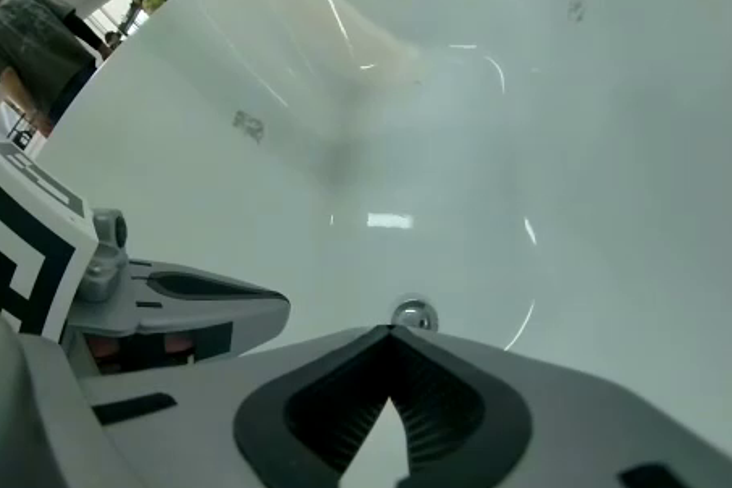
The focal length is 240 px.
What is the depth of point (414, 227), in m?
0.38
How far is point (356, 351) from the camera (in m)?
0.08
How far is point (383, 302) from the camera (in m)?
0.35
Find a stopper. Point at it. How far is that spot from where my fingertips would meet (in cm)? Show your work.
Where the fingertips would meet: at (373, 325), depth: about 10.7 cm
Stopper: at (416, 317), depth: about 32.1 cm
Ahead = object depth - fingertip depth = 32.1 - 10.7 = 21.4 cm
Right of the fingertips: about 4.5 cm
Down from the fingertips: about 9.5 cm
Straight-line distance = sqrt(ahead^2 + right^2 + down^2) = sqrt(21.4^2 + 4.5^2 + 9.5^2) = 23.8 cm
